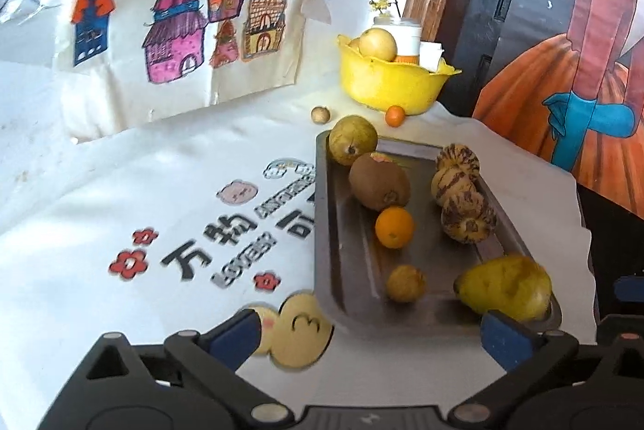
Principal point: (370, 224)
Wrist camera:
### Output the position of the kiwi relative to the camera: x, y, z in cm, axes x forward, y left, z up.
(29.9, -0.9, 4.1)

### What translation vector, in cm, points from the camera to the small brown ball? Axes: x forward, y left, z up.
(45.4, 6.8, 15.6)

